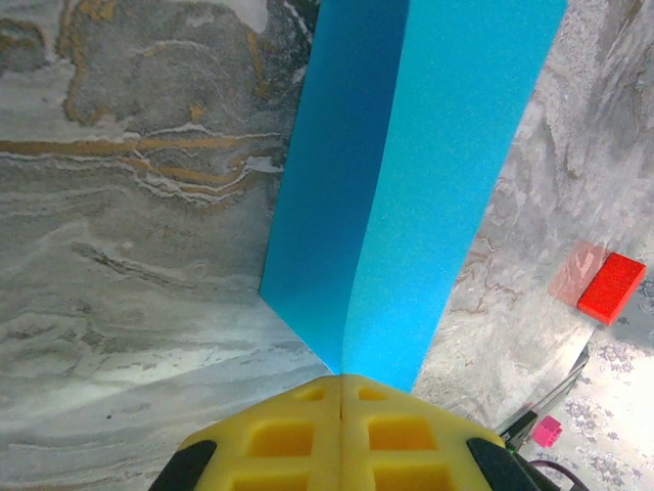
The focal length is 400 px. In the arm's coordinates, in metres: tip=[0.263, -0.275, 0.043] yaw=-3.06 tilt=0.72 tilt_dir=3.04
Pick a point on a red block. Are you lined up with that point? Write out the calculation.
Red block: pixel (620, 275)
Spot straight below the gripper: (266, 327)
Gap right in the picture ≈ 0.356 m
Gap up in the picture ≈ -0.145 m (as if seen from straight overhead; perspective puts the point's pixel above the landing spot)
Picture right, in the arm's axes = (cos(yaw), sin(yaw)) = (cos(-3.06), sin(-3.06)) = (-0.997, -0.082)
Picture up, in the arm's axes = (-sin(yaw), cos(yaw)) = (0.082, -0.997)
Move = gap right · picture right + gap up · picture up = 0.356 · (-0.997, -0.082) + (-0.145) · (0.082, -0.997) = (-0.367, 0.115) m
Target = tip + move = (0.263, -0.275) + (-0.367, 0.115) = (-0.104, -0.160) m
Distance to move = √((-0.367)² + 0.115²) = 0.385 m
Lined up (within 0.02 m)? 0.385 ≥ 0.02, so no
